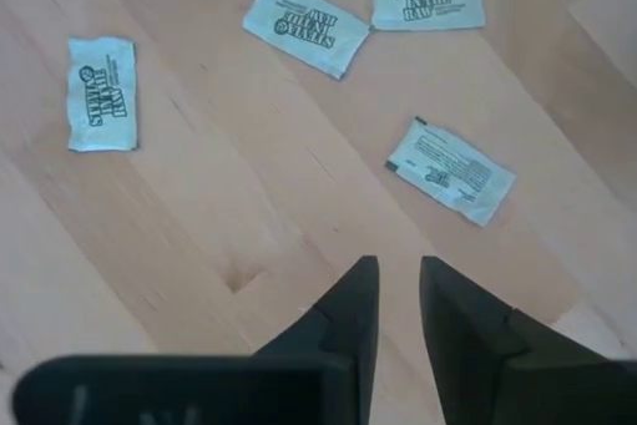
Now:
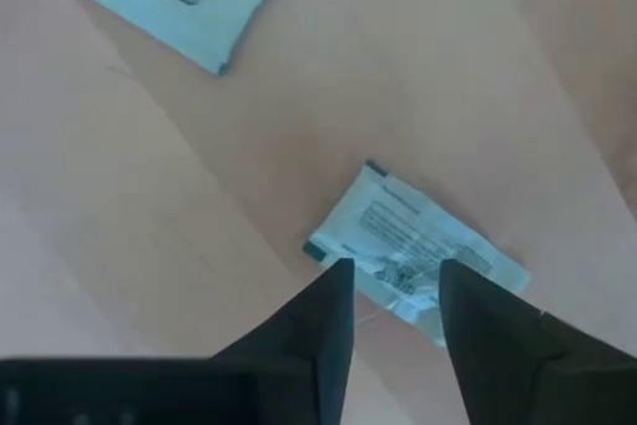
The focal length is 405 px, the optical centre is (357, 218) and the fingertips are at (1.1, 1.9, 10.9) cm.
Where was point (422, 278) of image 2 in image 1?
[452, 178]
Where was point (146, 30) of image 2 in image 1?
[305, 61]
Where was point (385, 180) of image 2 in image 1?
[426, 126]
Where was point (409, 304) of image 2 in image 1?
[446, 194]
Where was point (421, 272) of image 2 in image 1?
[451, 174]
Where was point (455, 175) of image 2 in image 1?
[464, 121]
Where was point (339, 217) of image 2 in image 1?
[403, 145]
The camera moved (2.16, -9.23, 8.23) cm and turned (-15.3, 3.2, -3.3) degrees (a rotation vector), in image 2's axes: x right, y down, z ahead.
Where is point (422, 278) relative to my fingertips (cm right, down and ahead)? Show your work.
Match in image 1: (452, 178)
Lens distortion: small
With the camera's turn undone = (452, 178) rotated by (15.3, -3.2, 3.3) degrees = (439, 70)
Disparity in y = 70 - 278 = -208 px
Pixels from centre = 70 - 218 = -148 px
Depth = (focal length · move down - pixels from centre · move ahead) / disparity = (405 · (-9.23) - (-148) · 8.23) / (-208) = (-3738.15 - (-1218.04)) / (-208) = -2520.11 / (-208) = 12.1 cm
Right of the camera = (x - centre x) · depth / focal length = (422 - 357) · 12.1 / 405 = 1.9 cm
Down from the camera = (y - centre y) · depth / focal length = (278 - 218) · 12.1 / 405 = 1.8 cm
Offset = (right, down, depth) - fingertips = (1.9, 1.8, 12.1) - (1.1, 1.9, 10.9) = (0.8, -0.1, 1.2) cm
Would closing now pinch that exact spot? maybe
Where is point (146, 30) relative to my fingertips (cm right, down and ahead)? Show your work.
Match in image 1: (305, 61)
Lens distortion: small
With the camera's turn undone = (305, 61) rotated by (15.3, -3.2, 3.3) degrees = (286, -88)
Disparity in x = 286 - 146 = 140 px
Pixels from centre = 286 - 357 = -71 px
Depth = (focal length · move right - pixels from centre · move ahead) / disparity = (405 · 2.16 - (-71) · 8.23) / 140 = (874.8 - (-584.33)) / 140 = 1459.13 / 140 = 10.4 cm
Right of the camera = (x - centre x) · depth / focal length = (146 - 357) · 10.4 / 405 = -5.4 cm
Down from the camera = (y - centre y) · depth / focal length = (30 - 218) · 10.4 / 405 = -4.8 cm
Offset = (right, down, depth) - fingertips = (-5.4, -4.8, 10.4) - (1.1, 1.9, 10.9) = (-6.5, -6.7, -0.5) cm
Would closing now pinch that exact spot? no
